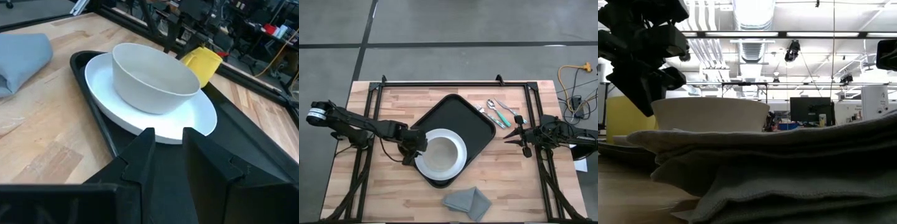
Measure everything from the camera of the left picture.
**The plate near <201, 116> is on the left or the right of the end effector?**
Right, no doubt.

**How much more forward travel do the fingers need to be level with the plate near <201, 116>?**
Close to 29.6 centimeters.

